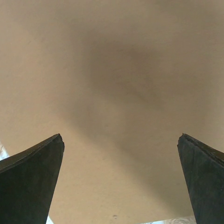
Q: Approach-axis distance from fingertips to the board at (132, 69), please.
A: Around 0.057 m to go.
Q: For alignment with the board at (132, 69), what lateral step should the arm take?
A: Looks like 0.010 m to the right.
